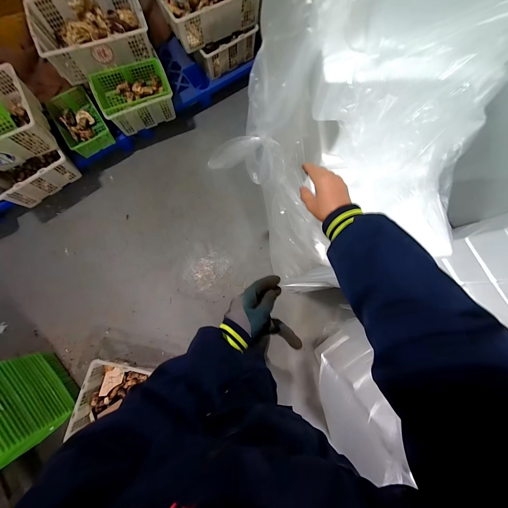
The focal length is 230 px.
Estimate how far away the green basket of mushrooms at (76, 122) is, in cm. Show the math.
Opposite edges: (61, 93), (96, 153)
True size: about 38.4 cm
Size in the image = sqrt((96 - 61)^2 + (153 - 93)^2) = 69 px
Depth = focal length * true size / size in the image = 230 * 38.4 / 69 = 128.0 cm
